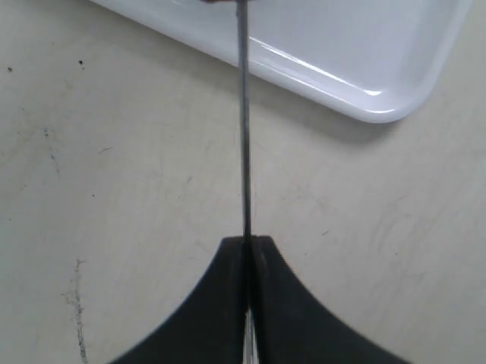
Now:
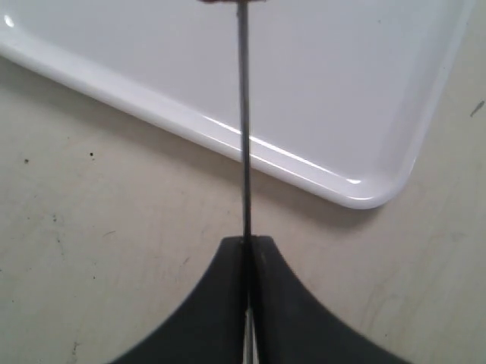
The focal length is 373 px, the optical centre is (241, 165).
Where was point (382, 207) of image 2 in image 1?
[402, 120]
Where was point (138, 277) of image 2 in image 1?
[139, 196]
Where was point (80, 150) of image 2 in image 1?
[68, 57]
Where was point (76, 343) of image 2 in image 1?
[79, 261]
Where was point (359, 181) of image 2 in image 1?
[378, 92]
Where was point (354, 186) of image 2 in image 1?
[372, 97]
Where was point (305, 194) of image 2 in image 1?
[317, 108]
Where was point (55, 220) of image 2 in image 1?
[46, 135]
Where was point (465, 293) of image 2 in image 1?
[483, 213]
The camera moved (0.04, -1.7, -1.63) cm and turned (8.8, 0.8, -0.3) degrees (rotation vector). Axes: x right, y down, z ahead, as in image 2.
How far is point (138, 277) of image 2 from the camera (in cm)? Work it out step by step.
In image 1: (139, 196)
Lens distortion: small
Without the rotation = (139, 196) rotated by (-8.8, -0.8, 0.3) degrees = (130, 255)
Parallax in y = 255 - 277 = -22 px
Pixels from centre = 255 - 165 = 90 px
Depth = (focal length × move down - pixels from centre × move ahead) / parallax = (373 × (-1.7) - 90 × (-1.63)) / (-22) = (-634.1 - (-146.7)) / (-22) = -487.4 / (-22) = 22.2 cm
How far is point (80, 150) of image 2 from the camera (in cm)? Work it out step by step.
In image 1: (68, 57)
Lens distortion: small
Without the rotation = (68, 57) rotated by (-8.8, -0.8, 0.3) degrees = (68, 116)
Parallax in y = 116 - 150 = -34 px
Pixels from centre = 116 - 165 = -49 px
Depth = (focal length × move down - pixels from centre × move ahead) / parallax = (373 × (-1.7) - (-49) × (-1.63)) / (-34) = (-634.1 - 79.87) / (-34) = -713.97 / (-34) = 21.0 cm
